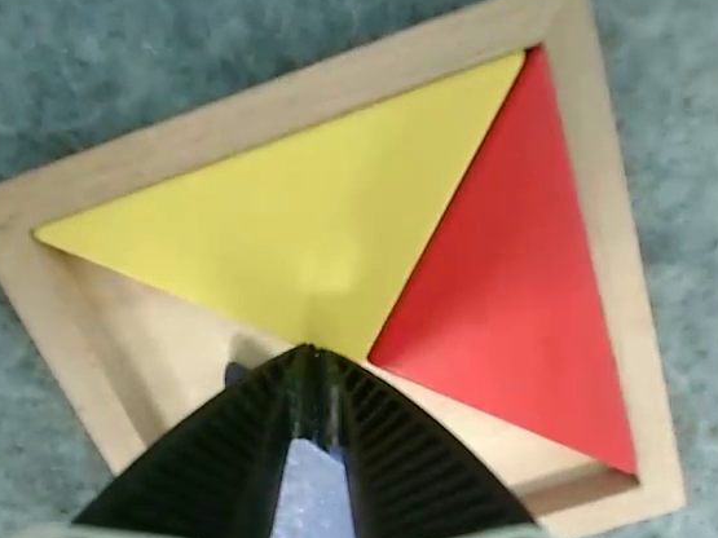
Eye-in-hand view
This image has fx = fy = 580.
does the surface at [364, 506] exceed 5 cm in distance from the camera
Yep

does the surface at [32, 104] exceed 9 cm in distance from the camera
Yep

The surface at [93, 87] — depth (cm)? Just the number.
11.0

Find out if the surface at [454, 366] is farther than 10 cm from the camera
Yep

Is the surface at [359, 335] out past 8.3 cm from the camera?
Yep

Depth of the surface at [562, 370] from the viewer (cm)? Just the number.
12.3

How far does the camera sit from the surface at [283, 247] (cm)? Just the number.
11.2

